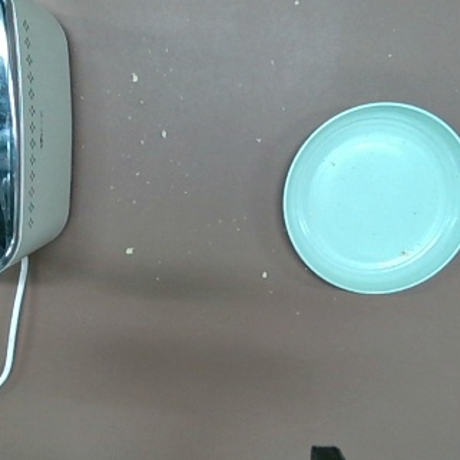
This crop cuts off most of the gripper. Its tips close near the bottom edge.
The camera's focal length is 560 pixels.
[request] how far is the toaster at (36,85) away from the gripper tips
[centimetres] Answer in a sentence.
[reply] Measured at the fingertips, my distance to the toaster at (36,85) is 37.5 centimetres.
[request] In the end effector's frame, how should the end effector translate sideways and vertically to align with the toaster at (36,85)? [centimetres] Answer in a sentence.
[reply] The in-plane displacement from the gripper axis to the toaster at (36,85) amounts to 11.3 centimetres left and 17.1 centimetres up.
